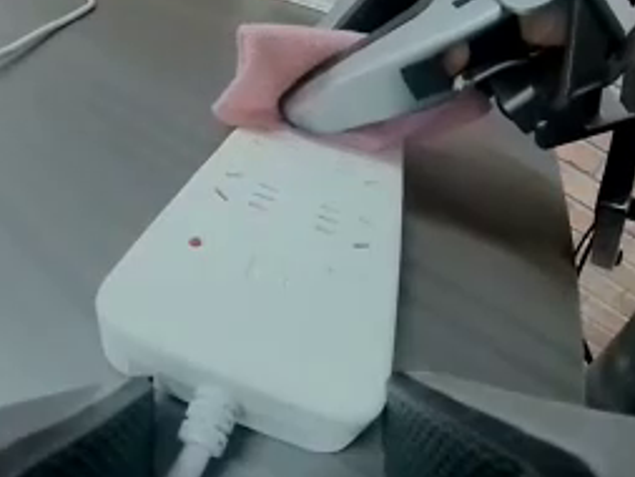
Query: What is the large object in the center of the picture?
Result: It is a white power strip with several socket slots.
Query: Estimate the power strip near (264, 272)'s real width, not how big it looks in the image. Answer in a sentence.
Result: The width of the power strip near (264, 272) is 0.084 metres.
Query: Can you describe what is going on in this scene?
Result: A robotic gripper is pressing a pink cloth against the far end of a white power strip on a grey table. The jaws of the gripper carrying the camera show at the bottom corners. A brick-patterned surface is visible beyond the table's right edge.
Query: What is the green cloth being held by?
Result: The cloth is pink, and a robotic gripper holds it.
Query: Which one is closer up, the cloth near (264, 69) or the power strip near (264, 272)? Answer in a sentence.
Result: Looking at the cloth near (264, 69) and the power strip near (264, 272), the camera sits closer to the power strip.
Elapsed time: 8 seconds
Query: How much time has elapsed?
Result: 8 seconds
